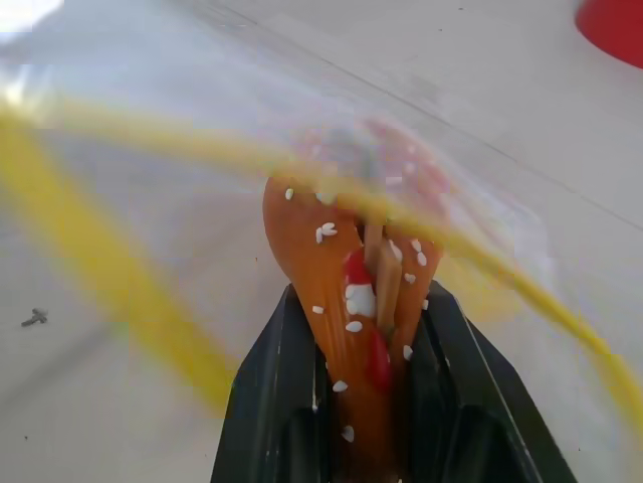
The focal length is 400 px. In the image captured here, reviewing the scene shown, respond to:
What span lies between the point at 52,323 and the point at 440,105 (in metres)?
0.227

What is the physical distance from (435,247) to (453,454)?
1.35 inches

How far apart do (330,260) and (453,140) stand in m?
0.181

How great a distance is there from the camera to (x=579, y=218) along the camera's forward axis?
193mm

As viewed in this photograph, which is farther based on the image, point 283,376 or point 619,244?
point 619,244

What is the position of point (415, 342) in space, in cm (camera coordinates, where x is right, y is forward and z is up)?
(1.6, 6.4, -1.6)

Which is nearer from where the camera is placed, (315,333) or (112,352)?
(315,333)

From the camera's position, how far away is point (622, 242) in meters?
0.186

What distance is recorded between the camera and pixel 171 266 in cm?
15.6

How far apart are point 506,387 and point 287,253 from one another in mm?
42

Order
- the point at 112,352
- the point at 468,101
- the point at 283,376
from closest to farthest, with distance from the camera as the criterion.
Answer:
the point at 283,376
the point at 112,352
the point at 468,101

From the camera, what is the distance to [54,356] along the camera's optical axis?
13.5 centimetres

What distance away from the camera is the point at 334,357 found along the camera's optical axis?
6.1 centimetres

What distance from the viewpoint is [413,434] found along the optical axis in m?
0.061

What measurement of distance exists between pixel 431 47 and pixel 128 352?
0.266m

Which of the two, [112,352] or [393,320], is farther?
[112,352]

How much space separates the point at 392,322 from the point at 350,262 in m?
0.012

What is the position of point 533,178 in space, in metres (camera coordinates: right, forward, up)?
(0.116, 0.207, 0.034)

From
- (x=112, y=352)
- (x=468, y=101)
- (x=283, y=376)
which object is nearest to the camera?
(x=283, y=376)

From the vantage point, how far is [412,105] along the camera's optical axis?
23.6 cm

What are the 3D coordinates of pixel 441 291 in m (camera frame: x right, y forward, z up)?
(0.023, 0.073, -0.009)

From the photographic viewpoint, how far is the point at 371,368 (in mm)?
60

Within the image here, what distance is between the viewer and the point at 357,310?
6.3 centimetres
